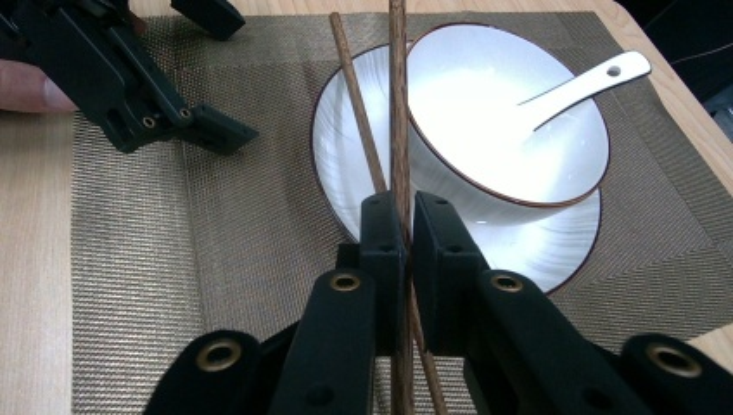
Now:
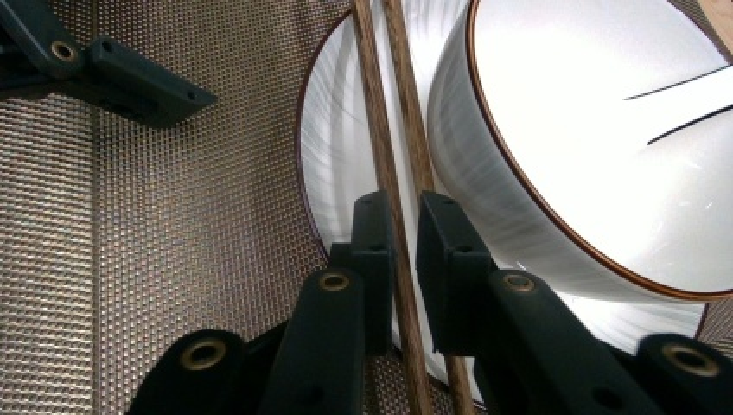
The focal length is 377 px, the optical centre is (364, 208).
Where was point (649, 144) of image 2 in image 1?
[535, 131]
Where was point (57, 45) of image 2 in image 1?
[182, 110]
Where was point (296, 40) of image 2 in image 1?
[304, 92]
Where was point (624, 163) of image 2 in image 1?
[522, 144]
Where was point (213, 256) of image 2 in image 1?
[265, 231]
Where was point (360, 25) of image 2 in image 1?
[349, 76]
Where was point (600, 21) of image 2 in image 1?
[493, 59]
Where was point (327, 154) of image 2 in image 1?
[334, 162]
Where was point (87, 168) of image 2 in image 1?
[183, 184]
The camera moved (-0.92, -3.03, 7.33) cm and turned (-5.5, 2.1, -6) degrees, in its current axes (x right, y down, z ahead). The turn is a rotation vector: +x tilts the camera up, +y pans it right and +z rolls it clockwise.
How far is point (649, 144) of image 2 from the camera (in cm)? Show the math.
Match in image 1: (535, 131)
Lens distortion: small
Corrected for the turn = (535, 131) rotated by (5.5, -2.1, 6) degrees = (531, 112)
Disparity in x = 531 − 649 = -118 px
Pixels from centre = 531 − 364 = 167 px
Depth = (focal length × move right − pixels from centre × move ahead) ÷ disparity = (377 × (-0.92) − 167 × 7.33) ÷ (-118) = (-346.84 − 1224.11) ÷ (-118) = -1570.95 ÷ (-118) = 13.3 cm
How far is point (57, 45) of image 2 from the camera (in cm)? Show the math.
Match in image 1: (182, 110)
Lens distortion: small
Corrected for the turn = (182, 110) rotated by (5.5, -2.1, 6) degrees = (172, 48)
Disparity in x = 172 − 57 = 115 px
Pixels from centre = 172 − 364 = -192 px
Depth = (focal length × move right − pixels from centre × move ahead) ÷ disparity = (377 × (-0.92) − (-192) × 7.33) ÷ 115 = (-346.84 − (-1407.36)) ÷ 115 = 1060.52 ÷ 115 = 9.2 cm
